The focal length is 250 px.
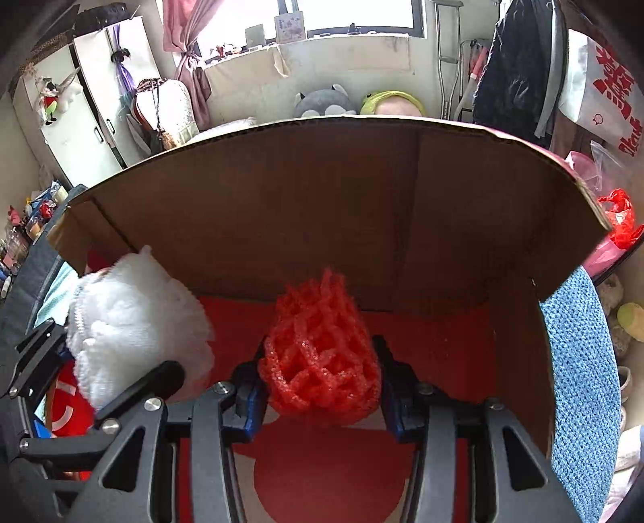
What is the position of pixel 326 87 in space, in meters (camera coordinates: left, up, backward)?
(-0.023, 1.206, -1.208)

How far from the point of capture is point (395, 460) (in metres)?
0.120

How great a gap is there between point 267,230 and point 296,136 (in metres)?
0.064

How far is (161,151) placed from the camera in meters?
1.136

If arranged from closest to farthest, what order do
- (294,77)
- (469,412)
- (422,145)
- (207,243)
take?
(469,412) < (422,145) < (207,243) < (294,77)

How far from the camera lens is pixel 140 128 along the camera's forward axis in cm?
99.6

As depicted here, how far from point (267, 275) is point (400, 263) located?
0.315 feet

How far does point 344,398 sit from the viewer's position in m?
0.073

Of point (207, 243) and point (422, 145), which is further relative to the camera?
point (207, 243)

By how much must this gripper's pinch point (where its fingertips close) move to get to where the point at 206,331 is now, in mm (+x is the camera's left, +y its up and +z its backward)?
(60, 10, 16)

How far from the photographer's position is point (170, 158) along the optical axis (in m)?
0.104

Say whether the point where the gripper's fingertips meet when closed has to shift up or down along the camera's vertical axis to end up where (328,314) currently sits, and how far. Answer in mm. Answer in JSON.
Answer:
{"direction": "up", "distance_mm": 23}

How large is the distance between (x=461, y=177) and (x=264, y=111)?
5.827 feet

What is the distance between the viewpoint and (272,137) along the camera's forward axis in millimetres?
93

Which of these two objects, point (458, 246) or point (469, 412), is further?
point (458, 246)

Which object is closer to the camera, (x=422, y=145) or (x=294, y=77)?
(x=422, y=145)

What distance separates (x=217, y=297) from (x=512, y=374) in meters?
0.255

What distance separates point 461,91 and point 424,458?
1695 millimetres

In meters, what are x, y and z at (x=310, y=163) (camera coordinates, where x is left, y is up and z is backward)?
(0.005, 0.053, -0.103)

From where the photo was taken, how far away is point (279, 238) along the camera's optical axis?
14.8 cm

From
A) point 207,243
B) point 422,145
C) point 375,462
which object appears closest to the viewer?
point 422,145

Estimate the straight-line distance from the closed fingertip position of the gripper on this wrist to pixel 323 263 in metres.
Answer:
0.057

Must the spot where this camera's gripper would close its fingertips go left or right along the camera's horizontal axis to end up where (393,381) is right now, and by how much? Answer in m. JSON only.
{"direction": "right", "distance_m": 0.024}

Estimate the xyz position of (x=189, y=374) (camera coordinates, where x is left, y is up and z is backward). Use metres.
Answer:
(0.066, -0.047, -0.103)

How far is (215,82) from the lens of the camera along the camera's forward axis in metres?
1.197

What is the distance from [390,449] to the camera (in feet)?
0.415
